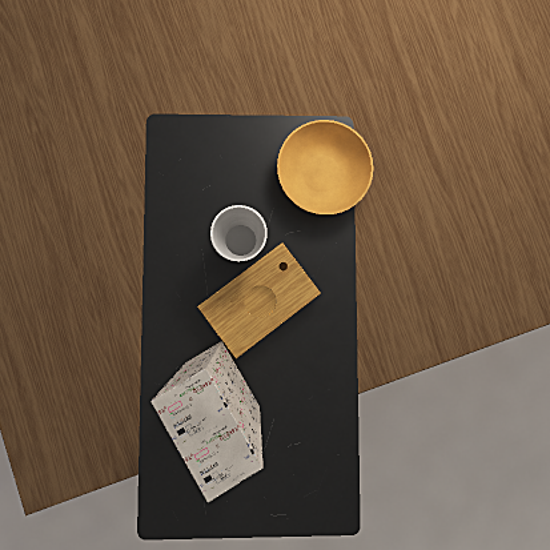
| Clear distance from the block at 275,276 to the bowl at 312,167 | 6 centimetres |
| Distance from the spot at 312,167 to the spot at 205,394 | 42 centimetres |
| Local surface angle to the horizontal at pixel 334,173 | 1 degree |
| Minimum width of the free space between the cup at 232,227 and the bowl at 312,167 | 6 centimetres |
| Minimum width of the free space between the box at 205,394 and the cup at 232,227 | 12 centimetres |
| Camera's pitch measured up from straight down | 3 degrees |
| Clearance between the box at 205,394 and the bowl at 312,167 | 24 centimetres |
